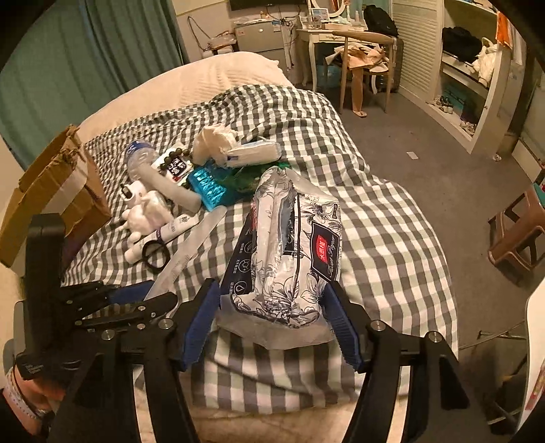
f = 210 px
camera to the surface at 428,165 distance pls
about 107.8 cm
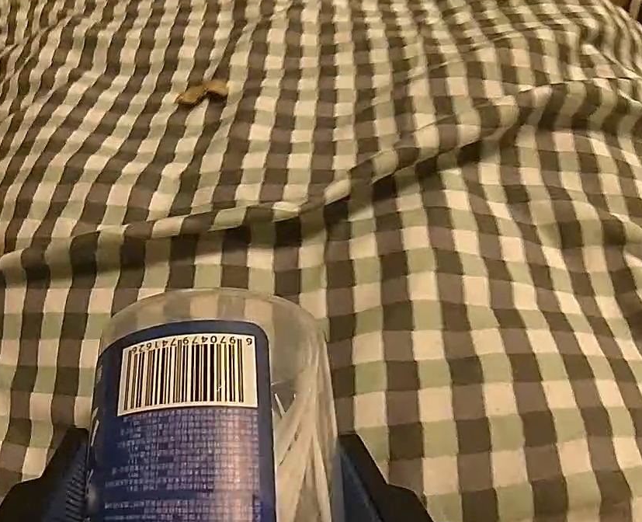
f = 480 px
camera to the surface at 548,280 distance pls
about 15.8 cm
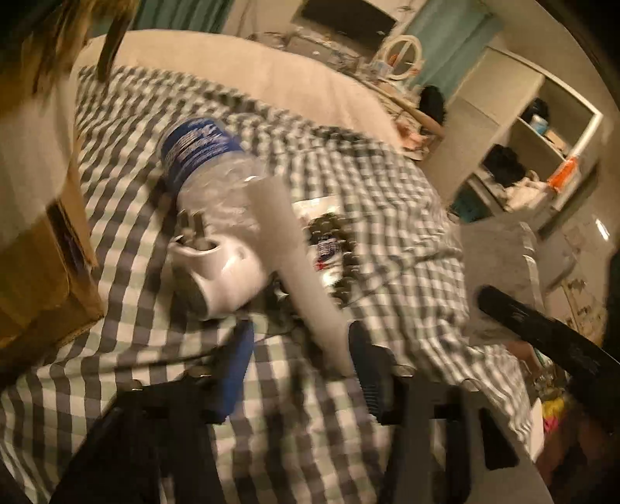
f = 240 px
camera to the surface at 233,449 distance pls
about 8.7 cm
